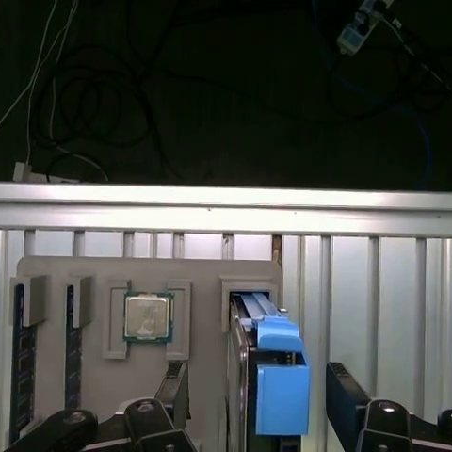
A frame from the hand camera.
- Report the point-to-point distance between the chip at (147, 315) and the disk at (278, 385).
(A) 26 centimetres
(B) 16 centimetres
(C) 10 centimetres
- (B)
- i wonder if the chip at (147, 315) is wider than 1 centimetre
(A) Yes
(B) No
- (A)
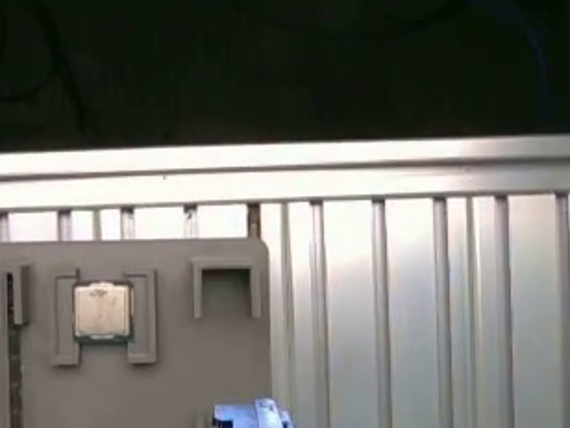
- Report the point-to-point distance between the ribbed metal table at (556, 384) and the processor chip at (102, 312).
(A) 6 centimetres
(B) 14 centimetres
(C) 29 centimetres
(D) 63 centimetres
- (C)
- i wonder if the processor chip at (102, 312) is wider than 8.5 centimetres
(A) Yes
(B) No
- (B)
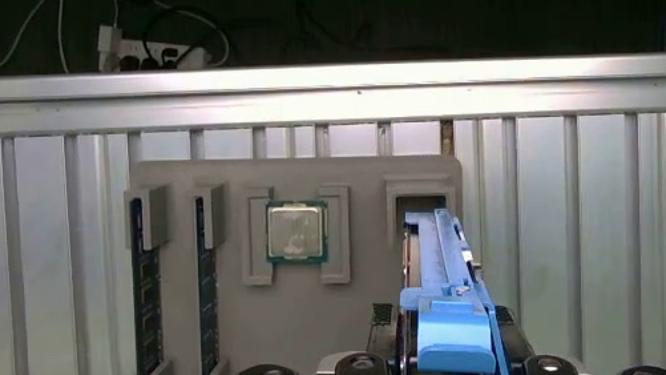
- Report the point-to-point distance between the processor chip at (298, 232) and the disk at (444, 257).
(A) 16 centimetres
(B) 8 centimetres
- (A)
